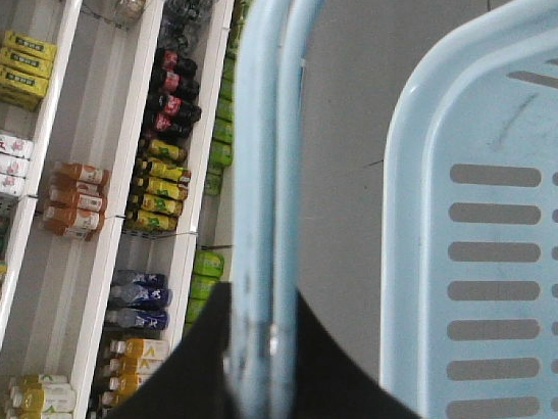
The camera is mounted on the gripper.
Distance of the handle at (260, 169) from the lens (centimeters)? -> 9.5 cm.
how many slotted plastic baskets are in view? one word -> One
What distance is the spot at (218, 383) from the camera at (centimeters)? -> 7.6 cm.
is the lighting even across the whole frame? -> No, there's a dark shadowy patch around the bottom middle while the rest is fairly well lit.
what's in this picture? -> A light blue plastic basket with slots is close to the camera, with white shelves of colorful bottles and packages on the left and a plain grey surface behind it.
